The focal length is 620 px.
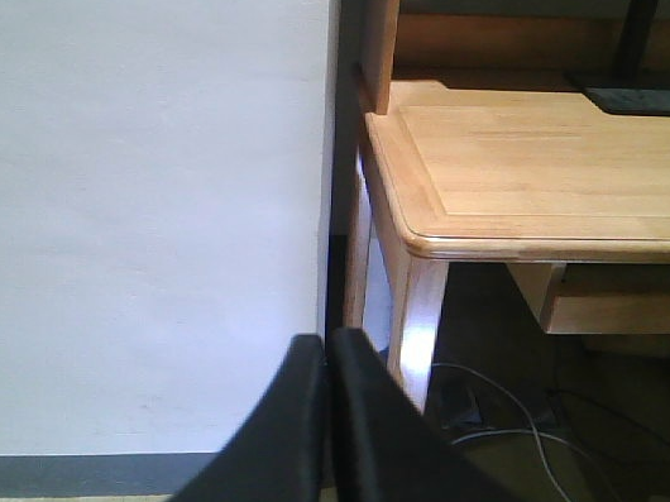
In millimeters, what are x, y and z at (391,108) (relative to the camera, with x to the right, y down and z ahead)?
(74, -187, 811)

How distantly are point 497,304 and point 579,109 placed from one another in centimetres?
90.5

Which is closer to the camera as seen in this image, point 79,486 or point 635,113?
point 635,113

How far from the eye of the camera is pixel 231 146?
0.791 metres

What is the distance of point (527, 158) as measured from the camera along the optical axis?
2.274 feet

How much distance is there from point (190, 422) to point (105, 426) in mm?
136

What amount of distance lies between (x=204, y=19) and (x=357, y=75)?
0.255 meters

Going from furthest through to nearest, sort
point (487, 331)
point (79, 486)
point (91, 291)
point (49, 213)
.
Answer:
1. point (487, 331)
2. point (79, 486)
3. point (91, 291)
4. point (49, 213)

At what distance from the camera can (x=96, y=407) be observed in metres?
1.015

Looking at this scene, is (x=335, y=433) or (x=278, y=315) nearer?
(x=335, y=433)

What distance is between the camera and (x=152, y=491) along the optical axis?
3.651 feet

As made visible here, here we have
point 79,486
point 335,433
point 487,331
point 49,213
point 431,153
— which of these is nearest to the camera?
point 335,433

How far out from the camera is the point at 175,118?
76.6 centimetres

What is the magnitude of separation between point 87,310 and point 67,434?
0.859ft

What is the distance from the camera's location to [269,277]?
0.904m

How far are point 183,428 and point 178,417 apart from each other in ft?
0.081

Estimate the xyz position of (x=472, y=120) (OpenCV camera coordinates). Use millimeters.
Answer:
(173, -164, 785)

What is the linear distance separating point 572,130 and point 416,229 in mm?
330

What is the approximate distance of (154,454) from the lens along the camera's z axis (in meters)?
1.078

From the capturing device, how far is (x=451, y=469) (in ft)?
0.246

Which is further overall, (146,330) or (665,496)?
(665,496)

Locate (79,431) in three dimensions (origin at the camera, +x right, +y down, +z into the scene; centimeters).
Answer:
(-41.8, 29.5, 104.0)

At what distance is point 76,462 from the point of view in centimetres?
107.1
